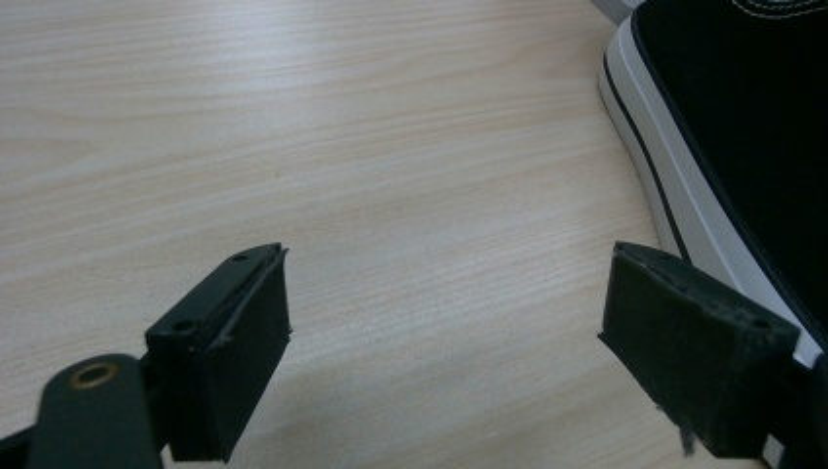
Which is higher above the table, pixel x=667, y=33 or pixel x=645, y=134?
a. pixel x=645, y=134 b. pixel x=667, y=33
b
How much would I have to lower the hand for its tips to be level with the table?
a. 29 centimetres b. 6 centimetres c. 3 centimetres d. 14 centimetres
c
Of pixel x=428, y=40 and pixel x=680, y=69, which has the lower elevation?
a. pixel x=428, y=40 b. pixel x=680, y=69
a
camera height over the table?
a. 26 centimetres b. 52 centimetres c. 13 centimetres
c
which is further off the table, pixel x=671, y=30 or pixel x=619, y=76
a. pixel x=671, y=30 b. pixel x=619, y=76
a
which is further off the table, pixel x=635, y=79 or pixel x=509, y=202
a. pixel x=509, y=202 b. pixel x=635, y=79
b
